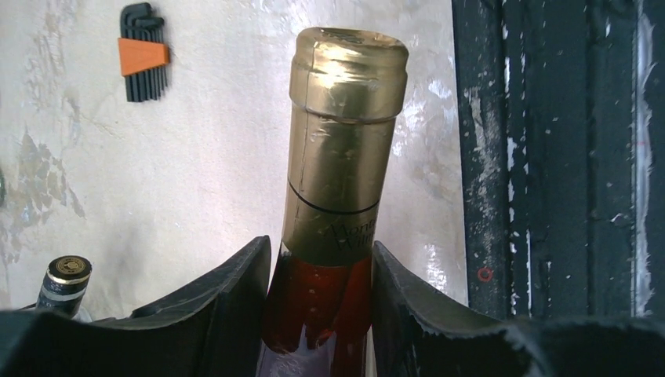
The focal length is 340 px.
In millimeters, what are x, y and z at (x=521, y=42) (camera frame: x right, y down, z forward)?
(105, -83, 190)

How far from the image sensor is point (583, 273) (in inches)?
7.58

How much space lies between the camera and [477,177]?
0.694ft

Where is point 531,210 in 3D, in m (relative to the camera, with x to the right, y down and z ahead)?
(0.115, 0.012, 0.199)

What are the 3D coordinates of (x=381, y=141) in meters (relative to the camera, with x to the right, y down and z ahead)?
(0.011, -0.012, 0.086)

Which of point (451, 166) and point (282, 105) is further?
point (282, 105)

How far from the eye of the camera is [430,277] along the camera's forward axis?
22.8 cm

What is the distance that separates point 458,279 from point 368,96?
7.12 inches

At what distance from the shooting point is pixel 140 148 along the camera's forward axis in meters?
0.304

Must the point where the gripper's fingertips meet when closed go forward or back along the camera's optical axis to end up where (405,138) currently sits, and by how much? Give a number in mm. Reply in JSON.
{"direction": "forward", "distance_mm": 74}

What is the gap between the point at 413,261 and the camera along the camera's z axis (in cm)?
23.1

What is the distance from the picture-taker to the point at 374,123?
3.21 inches

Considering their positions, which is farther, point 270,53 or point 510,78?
point 270,53

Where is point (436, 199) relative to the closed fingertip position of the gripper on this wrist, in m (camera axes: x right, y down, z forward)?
(0.072, -0.019, 0.072)

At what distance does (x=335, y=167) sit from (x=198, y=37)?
243 millimetres

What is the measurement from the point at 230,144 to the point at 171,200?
82 millimetres

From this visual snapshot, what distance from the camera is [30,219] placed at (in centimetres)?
37.6

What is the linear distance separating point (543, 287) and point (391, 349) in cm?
16.1

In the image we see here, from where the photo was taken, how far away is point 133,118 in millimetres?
303

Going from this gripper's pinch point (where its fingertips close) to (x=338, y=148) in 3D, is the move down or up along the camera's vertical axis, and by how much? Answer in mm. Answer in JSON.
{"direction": "up", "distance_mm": 35}

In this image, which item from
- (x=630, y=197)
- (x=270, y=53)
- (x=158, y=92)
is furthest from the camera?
(x=158, y=92)

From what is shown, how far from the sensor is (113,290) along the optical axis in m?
0.342

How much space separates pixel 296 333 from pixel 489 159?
0.158 meters

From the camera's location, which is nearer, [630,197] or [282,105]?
[630,197]

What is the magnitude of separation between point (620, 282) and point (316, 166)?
0.199m

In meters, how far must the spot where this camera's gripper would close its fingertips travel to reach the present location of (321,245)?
0.049

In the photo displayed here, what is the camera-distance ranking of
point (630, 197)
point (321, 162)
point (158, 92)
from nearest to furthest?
point (321, 162) < point (630, 197) < point (158, 92)
